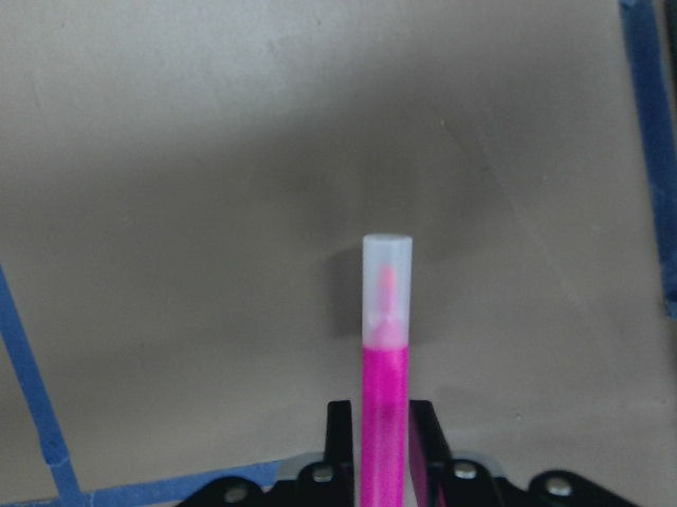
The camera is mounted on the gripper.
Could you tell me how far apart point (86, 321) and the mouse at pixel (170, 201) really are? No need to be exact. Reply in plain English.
I don't see a mouse.
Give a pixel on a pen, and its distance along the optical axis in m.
(386, 359), 0.16 m
